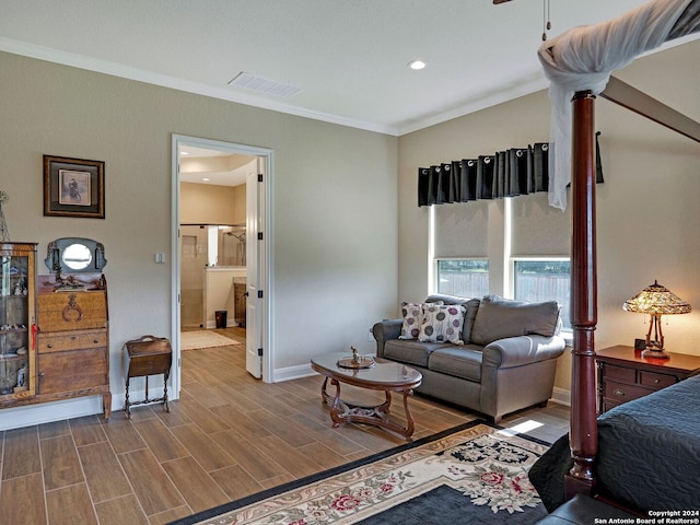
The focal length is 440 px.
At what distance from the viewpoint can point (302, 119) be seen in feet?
16.2

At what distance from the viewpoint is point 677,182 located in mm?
3289

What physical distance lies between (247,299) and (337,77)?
2.63 m

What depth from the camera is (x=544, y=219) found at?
416 centimetres

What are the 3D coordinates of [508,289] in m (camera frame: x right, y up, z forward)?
(1.63, -0.28, 4.49)

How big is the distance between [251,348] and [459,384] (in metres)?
2.44

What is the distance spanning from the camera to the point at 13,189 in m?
3.43

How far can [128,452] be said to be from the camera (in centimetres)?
300

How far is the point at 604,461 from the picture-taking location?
1586 millimetres

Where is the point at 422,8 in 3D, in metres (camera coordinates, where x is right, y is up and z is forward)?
(0.49, 1.70, 2.91)

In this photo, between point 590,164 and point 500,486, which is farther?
point 500,486

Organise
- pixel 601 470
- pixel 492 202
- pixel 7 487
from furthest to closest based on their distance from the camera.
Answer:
1. pixel 492 202
2. pixel 7 487
3. pixel 601 470

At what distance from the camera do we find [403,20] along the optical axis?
3.06 metres

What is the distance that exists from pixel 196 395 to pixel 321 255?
1.98m

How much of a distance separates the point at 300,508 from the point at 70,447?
1854 millimetres

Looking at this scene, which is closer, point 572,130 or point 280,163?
point 572,130

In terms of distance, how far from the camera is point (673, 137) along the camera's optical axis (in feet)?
10.8

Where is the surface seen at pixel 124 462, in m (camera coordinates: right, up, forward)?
(-1.48, -1.31, 2.86)

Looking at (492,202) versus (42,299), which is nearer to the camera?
(42,299)

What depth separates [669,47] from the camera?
3.36 meters

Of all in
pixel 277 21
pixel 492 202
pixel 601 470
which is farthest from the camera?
pixel 492 202

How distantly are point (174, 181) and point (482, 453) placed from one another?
3509 millimetres

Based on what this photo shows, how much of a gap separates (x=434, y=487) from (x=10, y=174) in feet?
12.6
